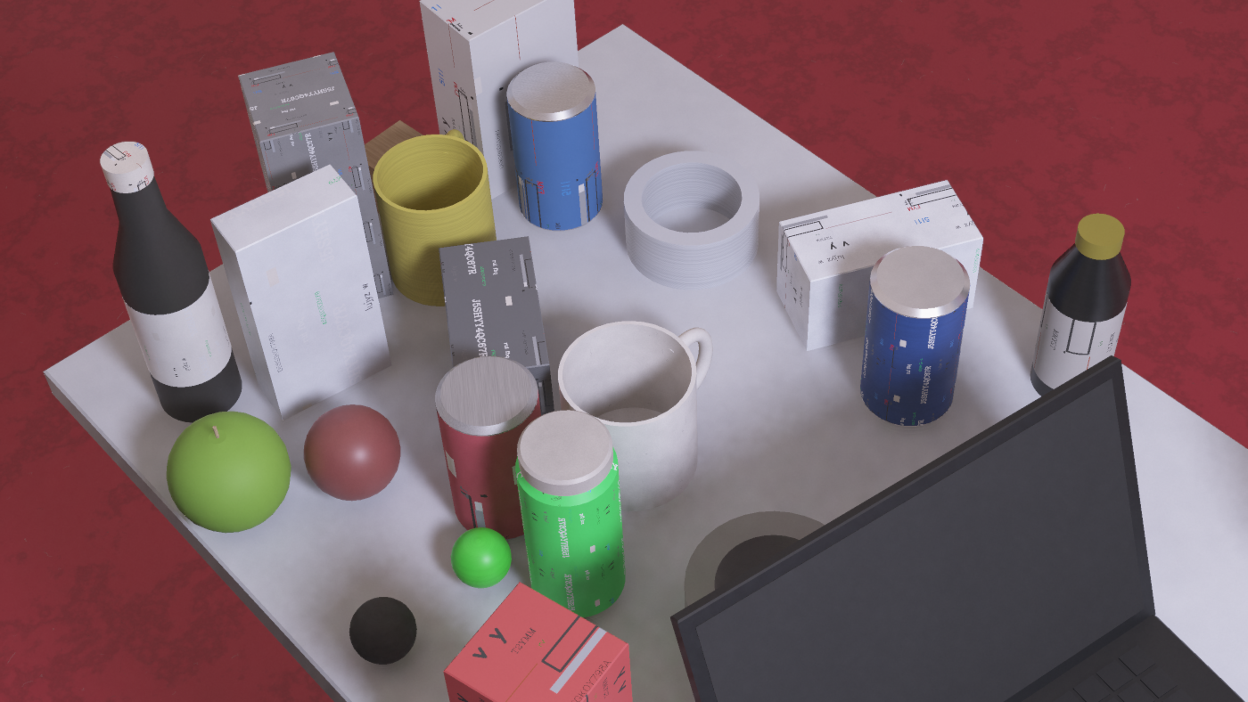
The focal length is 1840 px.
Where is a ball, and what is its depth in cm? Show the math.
Location: (352, 453)
Edge pixels: (304, 452), (400, 452)
Span in the image = 400 - 304 = 96 px
Actual span ≈ 6.4 cm
Distance from the camera = focal length * actual span / span in the image = 1840 * 6.4 / 96 = 122.7 cm
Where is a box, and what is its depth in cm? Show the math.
Location: (304, 289)
Edge pixels: (237, 312), (372, 273)
Span in the image = sqrt((372 - 237)^2 + (312 - 273)^2) = 141 px
Actual span ≈ 9.6 cm
Distance from the camera = focal length * actual span / span in the image = 1840 * 9.6 / 141 = 125.3 cm
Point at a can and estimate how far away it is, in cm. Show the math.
Location: (555, 145)
Edge pixels: (548, 63), (563, 229)
Span in the image = sqrt((563 - 548)^2 + (229 - 63)^2) = 167 px
Actual span ≈ 13.1 cm
Distance from the camera = focal length * actual span / span in the image = 1840 * 13.1 / 167 = 144.3 cm
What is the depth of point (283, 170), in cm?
127.4
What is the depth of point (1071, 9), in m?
2.938
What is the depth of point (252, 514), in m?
1.220
